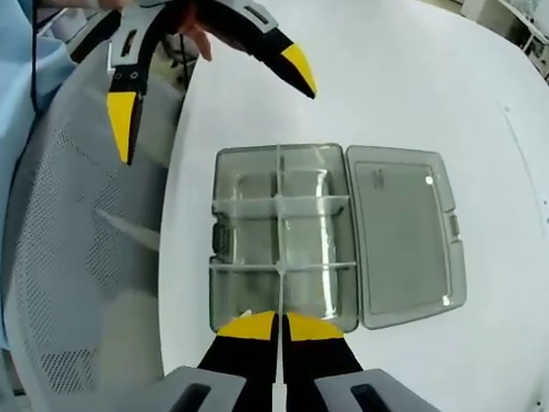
Taking depth into account, the point at <321, 245> and the box seen at <248, 175> are 10.5 centimeters apart.
The depth at the point at <467, 216> is 20.9 centimeters.
Between the box seen at <248, 175> and the point at <426, 311>, the one closer to the camera is the point at <426, 311>.
From the lens, the point at <321, 245> is about 21.7 centimeters away.
Relative to the camera, the point at <287, 135> sits at a depth of 26.1 centimeters.
The distance separating the point at <467, 216> and the point at <426, 311> is roughly 13.6 centimeters.
The distance from the camera to the point at <329, 273> comes out to 20.8 centimeters.
